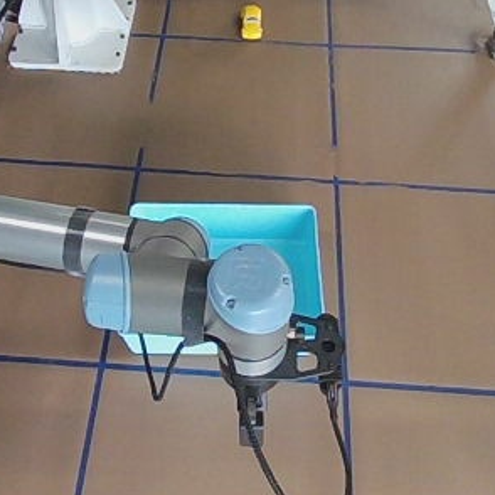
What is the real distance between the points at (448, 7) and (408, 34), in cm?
15.4
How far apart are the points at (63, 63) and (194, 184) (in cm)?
44.9
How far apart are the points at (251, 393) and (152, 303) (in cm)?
19.4
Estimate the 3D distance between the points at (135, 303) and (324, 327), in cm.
22.7
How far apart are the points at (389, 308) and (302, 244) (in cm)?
19.1
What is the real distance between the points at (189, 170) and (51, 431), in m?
0.546
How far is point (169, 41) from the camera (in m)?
1.473
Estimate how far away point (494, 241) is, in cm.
115.9
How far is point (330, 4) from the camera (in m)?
1.556
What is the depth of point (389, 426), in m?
0.969
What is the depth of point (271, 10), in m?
1.536
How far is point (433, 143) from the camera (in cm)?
129.7
